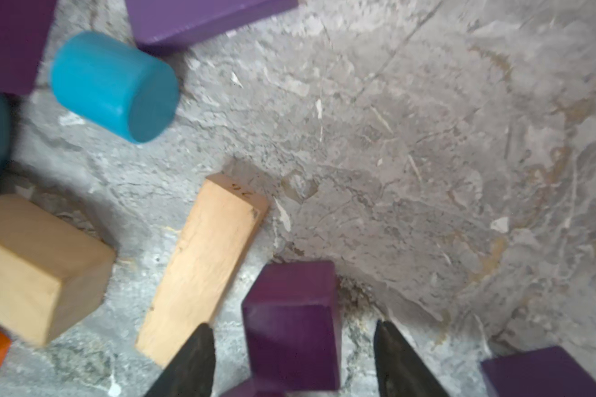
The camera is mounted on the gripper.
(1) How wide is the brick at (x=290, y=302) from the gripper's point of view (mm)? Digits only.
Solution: 31
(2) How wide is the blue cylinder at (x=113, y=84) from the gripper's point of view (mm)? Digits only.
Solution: 27
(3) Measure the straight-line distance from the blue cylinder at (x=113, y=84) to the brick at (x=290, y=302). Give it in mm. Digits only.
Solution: 87
